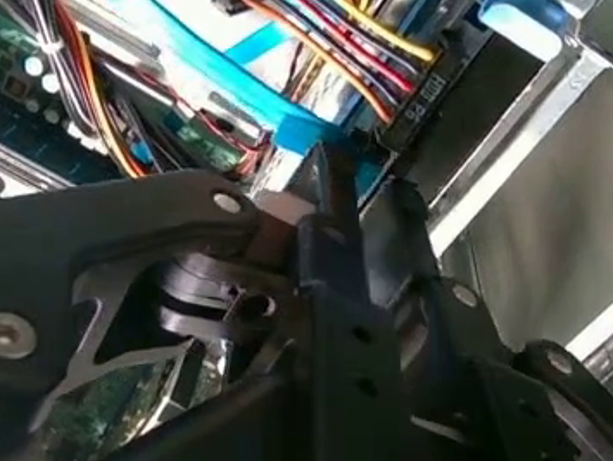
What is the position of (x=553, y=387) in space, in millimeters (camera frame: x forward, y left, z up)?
(112, -41, -26)

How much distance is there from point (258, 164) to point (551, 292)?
0.11 m

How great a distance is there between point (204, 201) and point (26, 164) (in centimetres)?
21.2

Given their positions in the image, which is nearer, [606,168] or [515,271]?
[606,168]

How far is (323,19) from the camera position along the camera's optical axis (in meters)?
0.15

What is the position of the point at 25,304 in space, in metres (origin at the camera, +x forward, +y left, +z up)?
(0.074, 0.030, -0.008)

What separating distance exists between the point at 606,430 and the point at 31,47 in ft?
0.91

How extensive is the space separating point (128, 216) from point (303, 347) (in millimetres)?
30

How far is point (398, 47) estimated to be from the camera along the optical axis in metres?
0.14

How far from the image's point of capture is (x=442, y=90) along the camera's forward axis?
0.15m

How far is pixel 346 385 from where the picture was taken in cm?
8.0

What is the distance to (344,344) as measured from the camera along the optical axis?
0.09 metres

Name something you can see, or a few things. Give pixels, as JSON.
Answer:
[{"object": "flat blue data cable", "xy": [152, 11]}]

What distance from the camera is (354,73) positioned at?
0.15 metres

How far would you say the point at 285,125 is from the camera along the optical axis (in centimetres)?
15.7

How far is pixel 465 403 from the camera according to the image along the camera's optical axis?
3.77 inches

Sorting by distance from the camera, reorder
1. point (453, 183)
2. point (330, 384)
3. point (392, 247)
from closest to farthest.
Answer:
1. point (330, 384)
2. point (392, 247)
3. point (453, 183)

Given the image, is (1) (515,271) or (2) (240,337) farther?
(1) (515,271)
